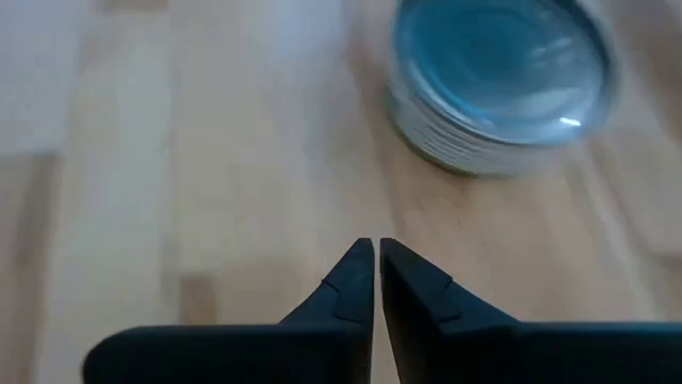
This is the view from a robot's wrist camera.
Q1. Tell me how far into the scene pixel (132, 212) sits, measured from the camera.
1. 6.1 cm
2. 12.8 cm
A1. 2

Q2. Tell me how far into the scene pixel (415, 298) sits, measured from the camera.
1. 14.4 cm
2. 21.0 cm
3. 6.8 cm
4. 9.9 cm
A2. 3

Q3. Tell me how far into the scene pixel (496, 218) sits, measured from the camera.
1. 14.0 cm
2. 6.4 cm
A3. 1

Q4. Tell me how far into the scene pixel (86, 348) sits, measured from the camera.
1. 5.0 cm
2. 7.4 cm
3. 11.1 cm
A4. 3

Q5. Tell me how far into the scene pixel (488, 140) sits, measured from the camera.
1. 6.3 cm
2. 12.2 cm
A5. 2

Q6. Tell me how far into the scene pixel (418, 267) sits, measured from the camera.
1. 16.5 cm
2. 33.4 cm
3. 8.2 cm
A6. 3

